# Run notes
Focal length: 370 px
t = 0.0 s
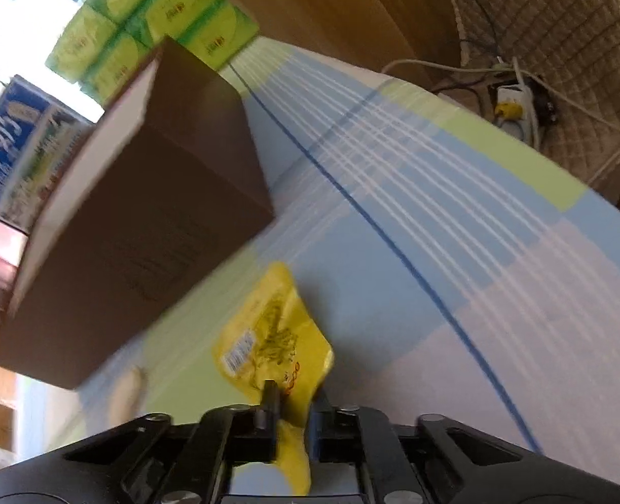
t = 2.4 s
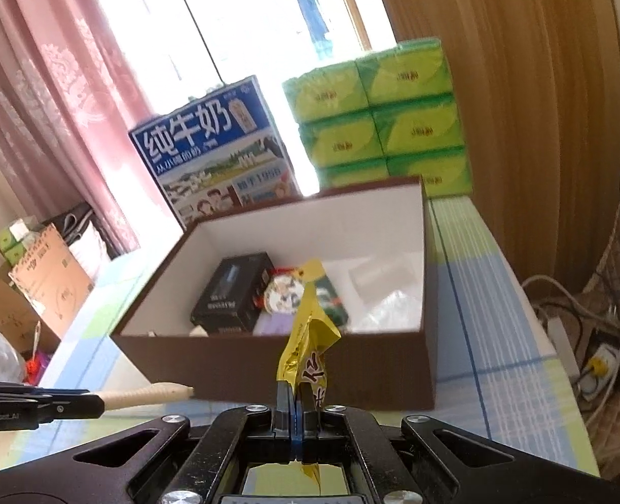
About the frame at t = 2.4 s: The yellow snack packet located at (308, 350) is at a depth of 12.0 cm.
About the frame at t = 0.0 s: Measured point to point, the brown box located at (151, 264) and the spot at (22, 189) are 42.4 cm apart.
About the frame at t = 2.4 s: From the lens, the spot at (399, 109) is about 53.7 cm away.
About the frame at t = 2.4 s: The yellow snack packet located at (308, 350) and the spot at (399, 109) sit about 50.4 cm from each other.
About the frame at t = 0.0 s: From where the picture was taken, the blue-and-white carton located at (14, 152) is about 45.2 cm away.
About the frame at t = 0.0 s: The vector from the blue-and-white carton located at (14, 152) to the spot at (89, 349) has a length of 38.0 cm.
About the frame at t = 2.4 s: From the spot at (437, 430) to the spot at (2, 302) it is 147.2 cm.
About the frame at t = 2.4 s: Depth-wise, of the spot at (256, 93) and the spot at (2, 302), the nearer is the spot at (256, 93).
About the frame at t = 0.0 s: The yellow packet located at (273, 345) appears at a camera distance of 16.9 cm.
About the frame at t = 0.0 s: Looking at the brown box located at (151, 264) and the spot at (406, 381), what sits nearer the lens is the spot at (406, 381).
